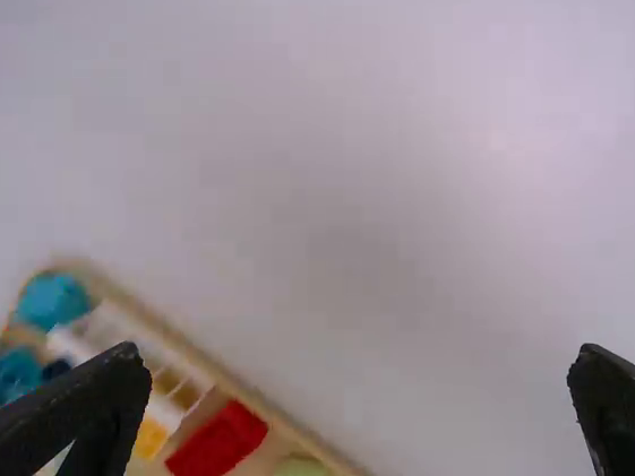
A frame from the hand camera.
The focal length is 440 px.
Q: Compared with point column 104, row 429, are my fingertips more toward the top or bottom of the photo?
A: The fingertips are closer to the top edge than point column 104, row 429.
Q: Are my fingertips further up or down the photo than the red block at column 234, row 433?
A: The fingertips are further up in the photo.
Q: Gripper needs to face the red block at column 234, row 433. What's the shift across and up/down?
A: Move 0.074 metres left and 0.172 metres down to align with the red block at column 234, row 433.
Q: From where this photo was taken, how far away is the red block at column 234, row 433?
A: Depth: 0.271 metres.
